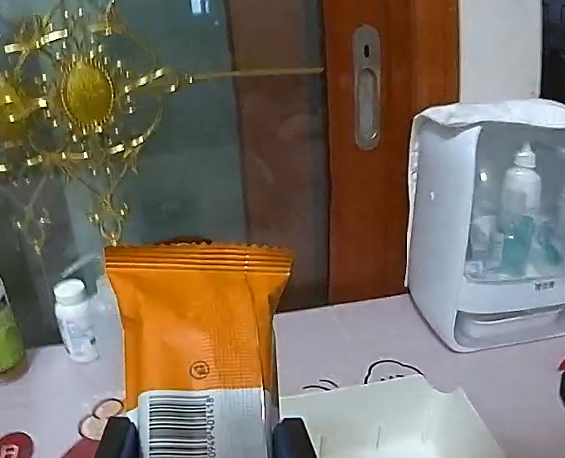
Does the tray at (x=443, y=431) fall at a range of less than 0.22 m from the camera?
no

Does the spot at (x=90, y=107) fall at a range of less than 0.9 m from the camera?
yes

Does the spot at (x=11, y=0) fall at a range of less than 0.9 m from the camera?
yes

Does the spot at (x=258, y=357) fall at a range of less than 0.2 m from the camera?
yes

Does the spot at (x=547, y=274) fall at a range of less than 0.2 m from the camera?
no

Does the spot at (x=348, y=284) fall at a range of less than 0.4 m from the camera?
no

